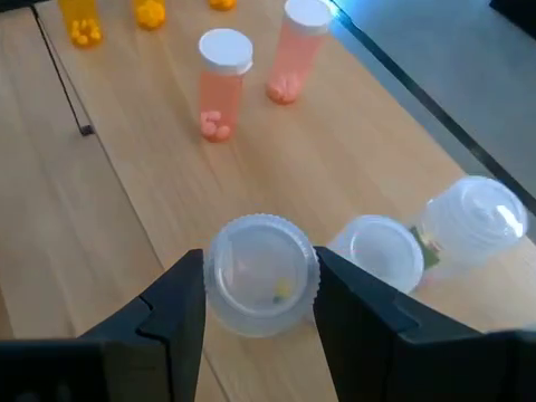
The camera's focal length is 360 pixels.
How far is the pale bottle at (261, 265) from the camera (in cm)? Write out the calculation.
True size ≈ 3.3 cm
Edges: (261, 213), (261, 336)
Size in the image = 336 - 213 = 123 px
Distance = focal length · true size / size in the image = 360 · 3.3 / 123 = 9.7 cm
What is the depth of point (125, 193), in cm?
19.9
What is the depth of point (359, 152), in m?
0.227
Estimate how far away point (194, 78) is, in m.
0.244
